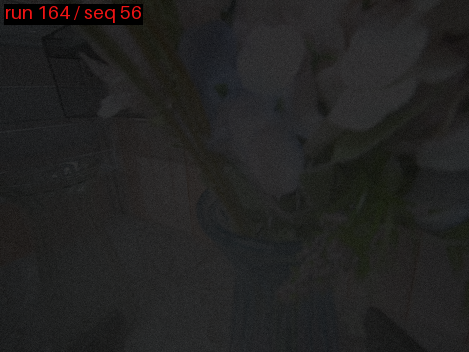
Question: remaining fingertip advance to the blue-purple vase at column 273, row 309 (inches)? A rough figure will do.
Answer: 1 in

